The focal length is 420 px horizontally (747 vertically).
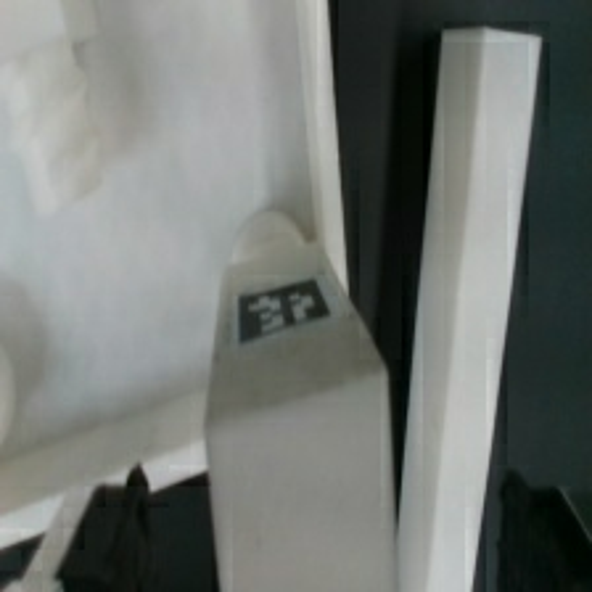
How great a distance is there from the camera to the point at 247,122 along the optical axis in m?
0.152

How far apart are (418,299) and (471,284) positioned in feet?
0.096

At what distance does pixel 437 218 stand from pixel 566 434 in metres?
0.105

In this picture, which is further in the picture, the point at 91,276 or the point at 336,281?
the point at 91,276

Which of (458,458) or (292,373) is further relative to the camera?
(458,458)

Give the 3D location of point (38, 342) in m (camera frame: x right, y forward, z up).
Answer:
(-0.096, 0.154, -0.011)

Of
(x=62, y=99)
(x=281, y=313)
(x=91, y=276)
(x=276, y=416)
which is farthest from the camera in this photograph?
(x=91, y=276)

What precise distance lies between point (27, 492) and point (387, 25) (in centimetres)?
15.9

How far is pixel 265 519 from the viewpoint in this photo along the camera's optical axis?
69mm

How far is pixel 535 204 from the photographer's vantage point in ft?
0.582

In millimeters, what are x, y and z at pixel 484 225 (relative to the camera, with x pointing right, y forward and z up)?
(63, 143, 13)

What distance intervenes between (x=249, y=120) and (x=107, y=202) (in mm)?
54

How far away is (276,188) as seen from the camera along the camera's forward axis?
0.158 m

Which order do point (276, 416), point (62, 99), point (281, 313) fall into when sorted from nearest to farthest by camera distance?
point (276, 416), point (281, 313), point (62, 99)

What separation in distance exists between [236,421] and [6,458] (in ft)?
0.463

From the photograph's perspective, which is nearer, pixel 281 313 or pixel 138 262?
pixel 281 313

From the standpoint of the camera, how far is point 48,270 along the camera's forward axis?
0.151 meters

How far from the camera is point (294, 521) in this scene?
2.74 inches

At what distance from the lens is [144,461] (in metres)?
0.153

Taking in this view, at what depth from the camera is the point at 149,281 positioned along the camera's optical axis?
15.7cm

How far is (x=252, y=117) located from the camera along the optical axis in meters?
0.152

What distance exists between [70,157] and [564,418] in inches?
8.57

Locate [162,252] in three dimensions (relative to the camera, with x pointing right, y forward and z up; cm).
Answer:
(-5.1, 15.6, 0.8)
